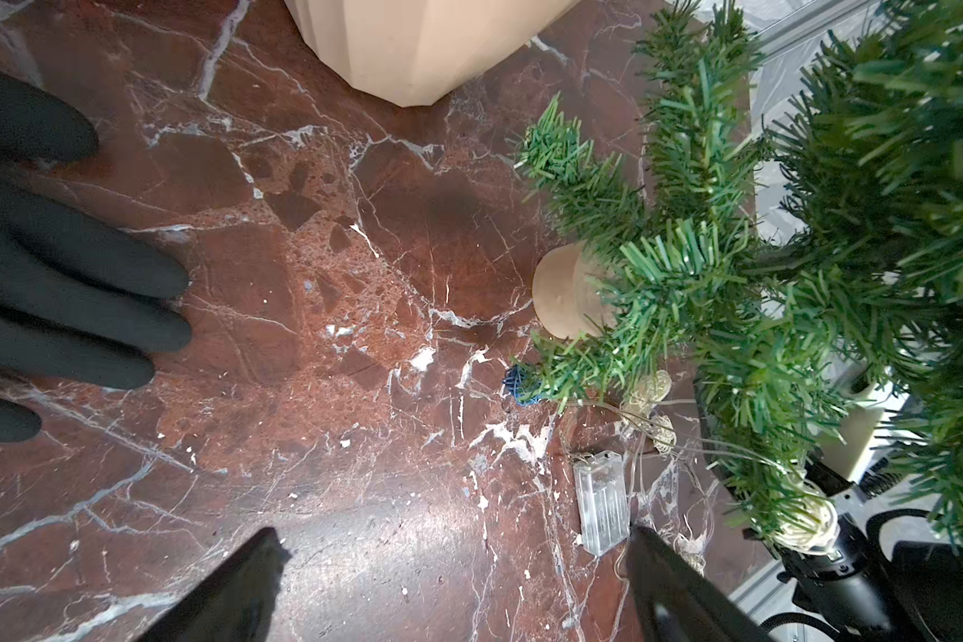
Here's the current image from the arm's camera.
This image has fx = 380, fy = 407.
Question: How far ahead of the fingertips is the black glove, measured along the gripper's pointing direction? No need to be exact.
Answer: 95 mm

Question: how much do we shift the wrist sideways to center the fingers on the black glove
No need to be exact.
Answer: left by 183 mm

